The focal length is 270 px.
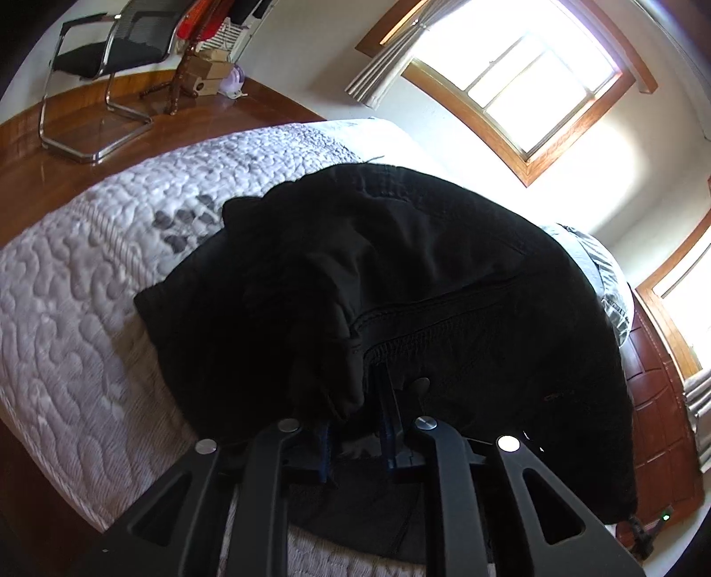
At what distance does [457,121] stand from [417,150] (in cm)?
75.7

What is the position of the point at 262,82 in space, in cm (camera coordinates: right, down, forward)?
(-77.0, -183.6, 162.8)

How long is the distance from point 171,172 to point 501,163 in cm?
214.2

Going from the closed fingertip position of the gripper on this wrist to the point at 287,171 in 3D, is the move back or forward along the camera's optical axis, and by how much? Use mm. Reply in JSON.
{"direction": "forward", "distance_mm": 292}

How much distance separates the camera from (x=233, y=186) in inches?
12.46

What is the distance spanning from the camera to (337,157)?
604 mm

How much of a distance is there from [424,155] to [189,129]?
1359mm

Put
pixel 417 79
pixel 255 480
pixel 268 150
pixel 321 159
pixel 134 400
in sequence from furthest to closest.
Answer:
pixel 417 79 > pixel 321 159 > pixel 268 150 > pixel 134 400 > pixel 255 480

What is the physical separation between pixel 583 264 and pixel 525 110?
136.9 cm

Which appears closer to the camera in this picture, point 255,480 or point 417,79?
point 255,480

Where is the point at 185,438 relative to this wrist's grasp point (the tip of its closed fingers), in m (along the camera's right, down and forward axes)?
(-0.116, 0.059, 0.013)

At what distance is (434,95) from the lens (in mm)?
1507

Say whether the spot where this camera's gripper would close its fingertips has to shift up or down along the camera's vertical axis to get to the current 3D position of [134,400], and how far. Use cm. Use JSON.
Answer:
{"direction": "down", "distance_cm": 3.3}

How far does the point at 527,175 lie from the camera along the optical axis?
166.1 centimetres

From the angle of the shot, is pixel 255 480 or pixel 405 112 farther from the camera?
pixel 405 112

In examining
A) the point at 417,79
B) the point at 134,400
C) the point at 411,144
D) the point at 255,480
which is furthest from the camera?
the point at 417,79

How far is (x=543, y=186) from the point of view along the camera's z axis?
5.466ft

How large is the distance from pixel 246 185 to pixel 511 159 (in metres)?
2.092

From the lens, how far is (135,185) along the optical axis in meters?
0.227

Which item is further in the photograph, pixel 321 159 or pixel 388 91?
pixel 388 91

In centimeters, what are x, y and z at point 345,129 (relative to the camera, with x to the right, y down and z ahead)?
(-3.2, -59.8, 81.2)

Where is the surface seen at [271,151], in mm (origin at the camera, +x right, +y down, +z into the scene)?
(-155, -282, 437)

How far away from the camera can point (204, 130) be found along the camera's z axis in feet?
3.959

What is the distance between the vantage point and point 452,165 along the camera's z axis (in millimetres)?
1765

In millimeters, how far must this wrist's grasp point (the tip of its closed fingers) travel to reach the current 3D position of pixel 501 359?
106

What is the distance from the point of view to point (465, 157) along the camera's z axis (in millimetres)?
1708

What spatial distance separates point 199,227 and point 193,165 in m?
0.137
